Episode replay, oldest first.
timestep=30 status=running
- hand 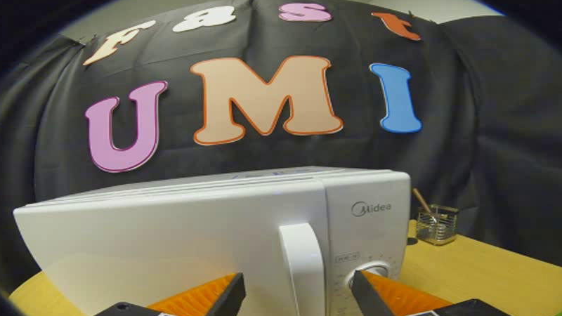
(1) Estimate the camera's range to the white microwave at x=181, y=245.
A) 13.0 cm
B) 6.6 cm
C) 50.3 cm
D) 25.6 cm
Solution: A
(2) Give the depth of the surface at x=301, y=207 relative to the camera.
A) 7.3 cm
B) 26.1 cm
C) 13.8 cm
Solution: C
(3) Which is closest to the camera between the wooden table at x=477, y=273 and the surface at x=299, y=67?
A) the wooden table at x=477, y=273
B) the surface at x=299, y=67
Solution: A
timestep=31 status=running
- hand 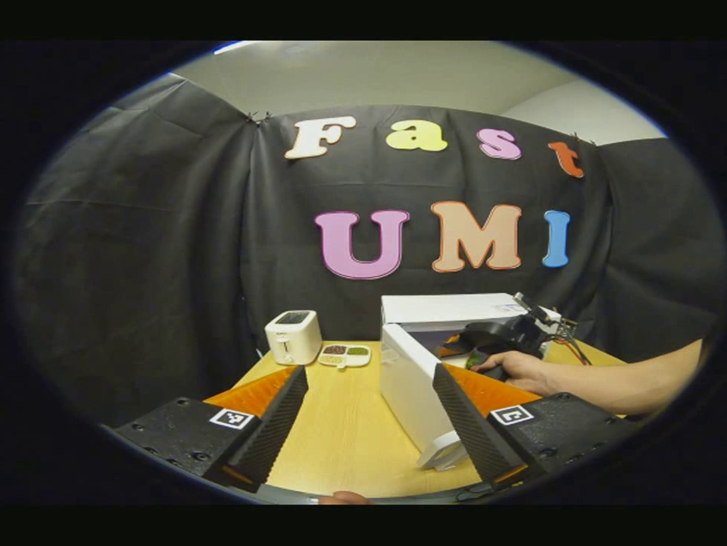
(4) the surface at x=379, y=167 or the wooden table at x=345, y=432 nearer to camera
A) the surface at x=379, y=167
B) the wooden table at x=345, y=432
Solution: B
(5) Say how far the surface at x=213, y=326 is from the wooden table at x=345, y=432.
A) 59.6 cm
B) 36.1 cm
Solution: A
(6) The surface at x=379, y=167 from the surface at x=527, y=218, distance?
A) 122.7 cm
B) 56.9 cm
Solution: B
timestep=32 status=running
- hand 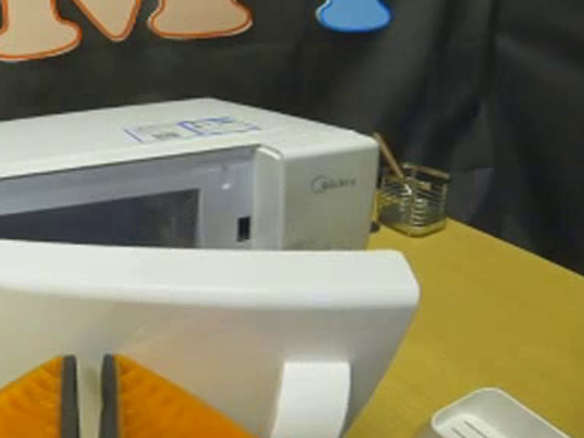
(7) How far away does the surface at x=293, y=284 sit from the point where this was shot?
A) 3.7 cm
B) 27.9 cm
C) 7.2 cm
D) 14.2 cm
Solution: D
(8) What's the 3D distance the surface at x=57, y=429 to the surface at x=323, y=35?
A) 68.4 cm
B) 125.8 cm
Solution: A
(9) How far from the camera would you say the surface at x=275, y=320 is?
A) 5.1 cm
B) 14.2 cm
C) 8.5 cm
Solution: B
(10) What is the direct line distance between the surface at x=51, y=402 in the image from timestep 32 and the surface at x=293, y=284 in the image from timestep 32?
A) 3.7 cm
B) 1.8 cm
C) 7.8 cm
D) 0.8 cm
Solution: C
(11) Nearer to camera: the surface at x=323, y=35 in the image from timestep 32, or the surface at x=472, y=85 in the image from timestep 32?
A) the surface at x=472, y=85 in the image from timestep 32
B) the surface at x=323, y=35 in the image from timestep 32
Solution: B
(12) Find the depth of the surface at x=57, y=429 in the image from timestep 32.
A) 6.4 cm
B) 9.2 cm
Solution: B
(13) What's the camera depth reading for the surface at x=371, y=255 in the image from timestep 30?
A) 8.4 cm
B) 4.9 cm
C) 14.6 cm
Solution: C
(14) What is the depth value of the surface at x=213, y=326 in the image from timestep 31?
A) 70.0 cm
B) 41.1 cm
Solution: A
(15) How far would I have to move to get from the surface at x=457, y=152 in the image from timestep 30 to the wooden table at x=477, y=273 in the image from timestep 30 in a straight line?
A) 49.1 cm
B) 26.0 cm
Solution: A
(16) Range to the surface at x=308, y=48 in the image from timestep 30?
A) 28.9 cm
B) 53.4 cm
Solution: B
